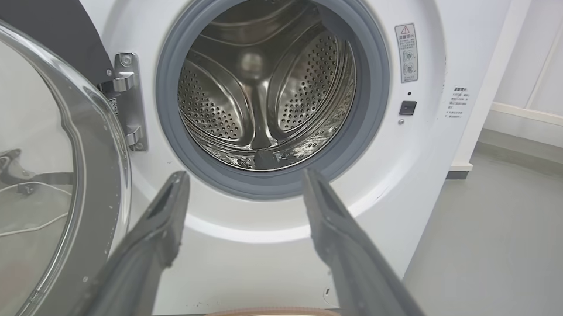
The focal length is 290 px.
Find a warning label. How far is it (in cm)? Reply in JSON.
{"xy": [403, 30], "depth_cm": 38.8}
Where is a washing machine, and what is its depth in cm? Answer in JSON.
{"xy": [242, 72], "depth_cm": 76.6}
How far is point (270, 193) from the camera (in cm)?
49.5
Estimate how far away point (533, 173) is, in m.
1.30
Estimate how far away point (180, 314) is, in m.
0.63
